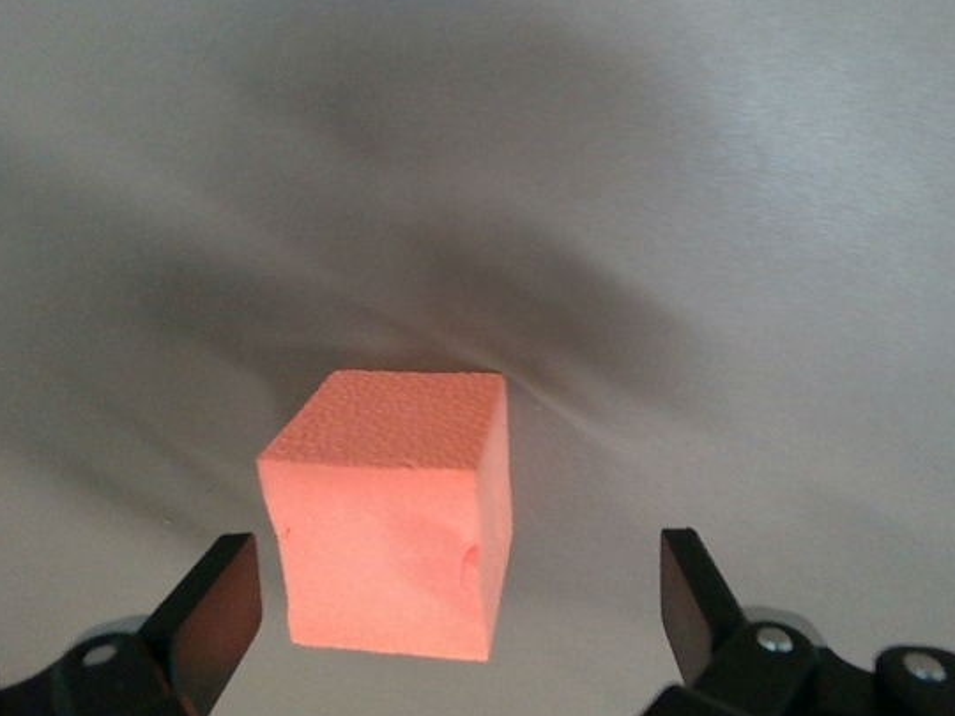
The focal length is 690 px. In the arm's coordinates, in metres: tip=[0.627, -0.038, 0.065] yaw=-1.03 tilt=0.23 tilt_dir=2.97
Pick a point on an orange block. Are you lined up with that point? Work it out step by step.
Orange block: at (391, 513)
Where the gripper would land: (461, 548)
Gap right in the image ≈ -0.017 m
Gap up in the image ≈ 0.008 m
Image right, in the arm's axes = (cos(yaw), sin(yaw)) = (cos(-1.03), sin(-1.03)) = (0.515, -0.857)
Image up, in the arm's axes = (-sin(yaw), cos(yaw)) = (0.857, 0.515)
Move = gap right × image right + gap up × image up = -0.017 × (0.515, -0.857) + 0.008 × (0.857, 0.515) = (-0.002, 0.019) m
Goal = tip + move = (0.627, -0.038) + (-0.002, 0.019) = (0.625, -0.019) m
Distance to move = √((-0.002)² + 0.019²) = 0.019 m
Lined up (within 0.02 m)? 0.019 < 0.02, so yes
